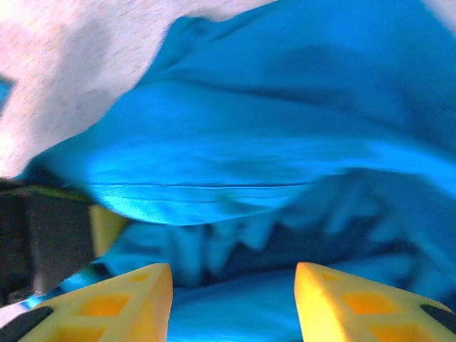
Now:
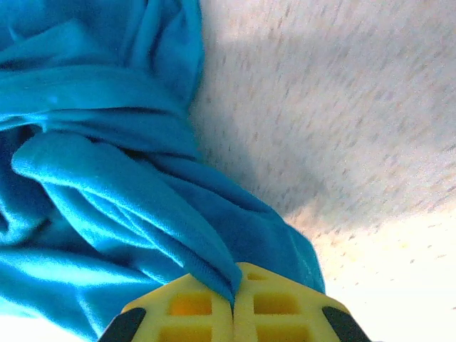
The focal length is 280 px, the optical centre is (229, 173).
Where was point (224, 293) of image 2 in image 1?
on the gripper
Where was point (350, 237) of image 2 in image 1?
out of view
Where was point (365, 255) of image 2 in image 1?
out of view
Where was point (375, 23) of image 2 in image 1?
out of view
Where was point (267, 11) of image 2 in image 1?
out of view
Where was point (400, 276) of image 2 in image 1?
out of view
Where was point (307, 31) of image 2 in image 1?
out of view
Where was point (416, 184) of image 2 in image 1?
out of view
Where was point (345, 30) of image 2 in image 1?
out of view
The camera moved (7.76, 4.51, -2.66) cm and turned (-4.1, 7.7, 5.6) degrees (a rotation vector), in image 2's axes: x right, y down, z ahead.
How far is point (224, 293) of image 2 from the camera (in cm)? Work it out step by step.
Same point in image 1: it moves with the camera, so can't triangulate
Depth by eye ≈ 6.9 cm
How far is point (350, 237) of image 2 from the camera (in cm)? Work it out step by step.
Same point in image 1: out of view, so can't triangulate
Depth by eye ≈ 17.6 cm
